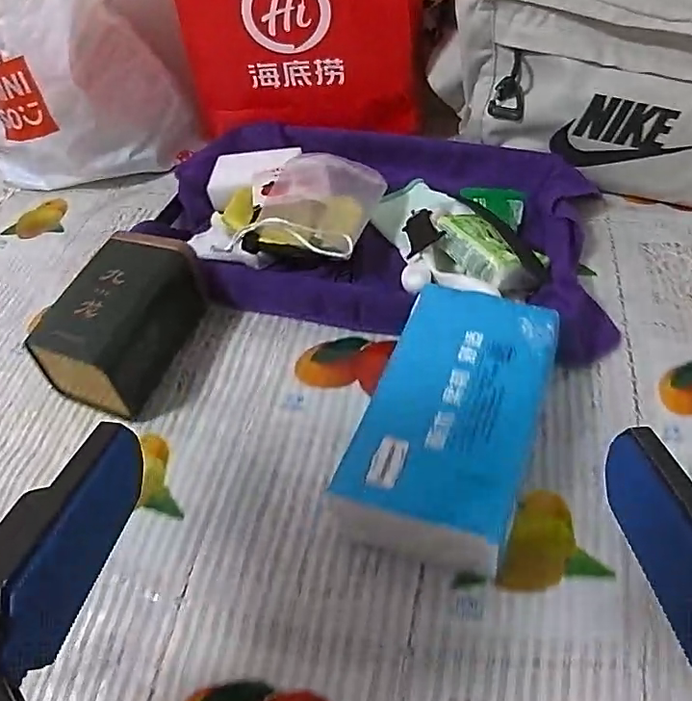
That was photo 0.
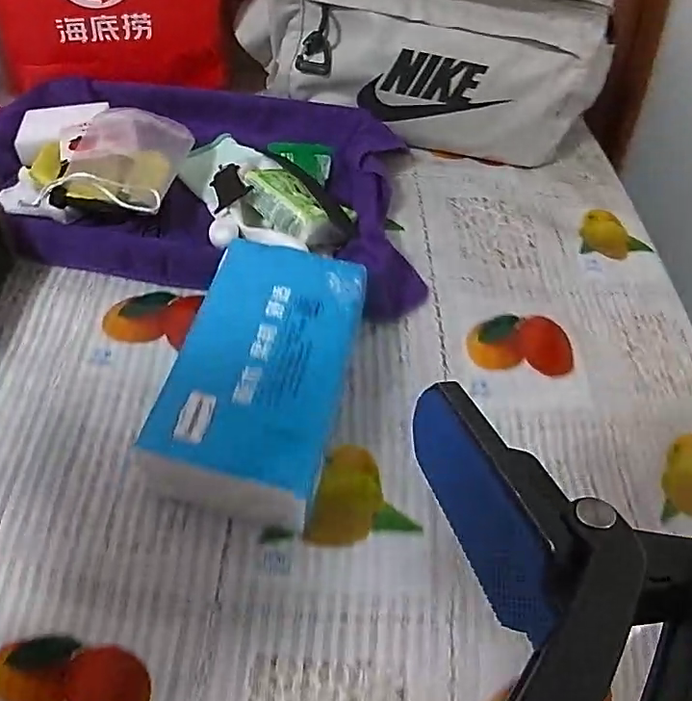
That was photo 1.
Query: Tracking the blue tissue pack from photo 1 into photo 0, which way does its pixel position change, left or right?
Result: Right
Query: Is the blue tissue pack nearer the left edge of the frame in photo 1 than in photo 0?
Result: Yes
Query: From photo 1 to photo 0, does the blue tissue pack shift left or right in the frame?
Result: Right
